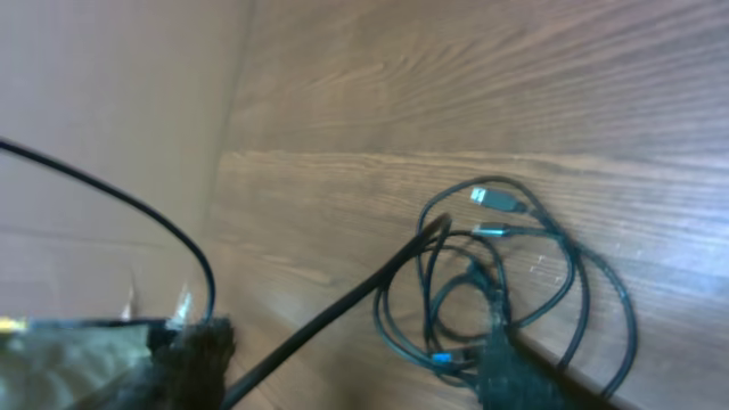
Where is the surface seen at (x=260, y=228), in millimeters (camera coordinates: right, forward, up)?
(-172, 629, -43)

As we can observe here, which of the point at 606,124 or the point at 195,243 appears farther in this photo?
the point at 195,243

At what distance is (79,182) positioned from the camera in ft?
2.184

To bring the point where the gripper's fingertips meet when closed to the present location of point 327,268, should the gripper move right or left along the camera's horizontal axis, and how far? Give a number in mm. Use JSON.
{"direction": "left", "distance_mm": 44}

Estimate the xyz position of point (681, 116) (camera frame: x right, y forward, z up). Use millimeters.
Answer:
(214, 245, 58)

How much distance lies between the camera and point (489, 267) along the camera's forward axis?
0.324m

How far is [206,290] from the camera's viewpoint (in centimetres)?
74.4

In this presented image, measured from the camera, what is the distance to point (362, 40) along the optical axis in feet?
1.689

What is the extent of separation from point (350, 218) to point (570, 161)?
0.257 metres

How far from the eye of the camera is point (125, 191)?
28.19 inches

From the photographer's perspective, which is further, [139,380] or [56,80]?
[56,80]

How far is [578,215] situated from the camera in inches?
11.00

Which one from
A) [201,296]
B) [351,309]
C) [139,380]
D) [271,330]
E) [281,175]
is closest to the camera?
[139,380]

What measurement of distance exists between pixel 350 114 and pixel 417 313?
27.8 centimetres

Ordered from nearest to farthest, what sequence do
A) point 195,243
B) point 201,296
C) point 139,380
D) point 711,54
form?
point 139,380 → point 711,54 → point 201,296 → point 195,243

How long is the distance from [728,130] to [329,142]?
0.407 meters

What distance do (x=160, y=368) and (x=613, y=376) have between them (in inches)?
11.32

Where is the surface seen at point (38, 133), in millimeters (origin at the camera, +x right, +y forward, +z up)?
(-549, 622, 118)

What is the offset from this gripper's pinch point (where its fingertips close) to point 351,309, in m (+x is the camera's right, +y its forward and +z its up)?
(-0.012, 0.341, -0.090)

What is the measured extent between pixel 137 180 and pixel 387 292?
59.2cm

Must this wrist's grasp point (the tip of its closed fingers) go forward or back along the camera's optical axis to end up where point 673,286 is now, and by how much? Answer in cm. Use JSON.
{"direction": "forward", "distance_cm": 13.7}

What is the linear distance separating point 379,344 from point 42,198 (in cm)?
64.0

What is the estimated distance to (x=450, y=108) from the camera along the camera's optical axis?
0.384 m

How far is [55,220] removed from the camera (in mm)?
649

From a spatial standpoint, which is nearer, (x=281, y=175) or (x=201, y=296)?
(x=281, y=175)

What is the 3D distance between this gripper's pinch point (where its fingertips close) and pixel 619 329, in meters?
0.239

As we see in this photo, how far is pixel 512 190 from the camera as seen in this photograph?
320mm
